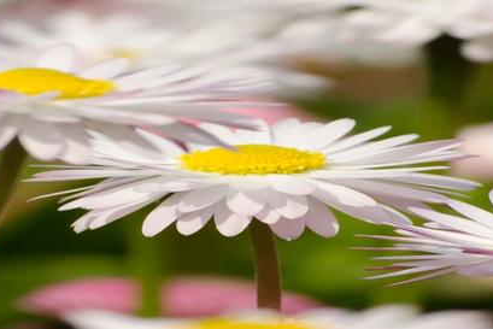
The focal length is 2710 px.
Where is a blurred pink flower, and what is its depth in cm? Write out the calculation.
Position in the image: (172, 294)
Edge pixels: (24, 297), (318, 305)
Size in pixels = sqrt((318 - 24)^2 + (305 - 297)^2) = 294 px
True size ≈ 2.5 cm
Depth = focal length * true size / size in pixels = 2710 * 2.5 / 294 = 23.0 cm
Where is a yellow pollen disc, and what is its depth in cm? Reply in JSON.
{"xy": [41, 83], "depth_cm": 16.1}
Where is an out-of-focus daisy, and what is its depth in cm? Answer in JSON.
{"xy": [19, 104], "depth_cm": 15.5}
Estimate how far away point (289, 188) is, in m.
0.154
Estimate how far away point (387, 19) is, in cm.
21.7
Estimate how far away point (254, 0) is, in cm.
23.9
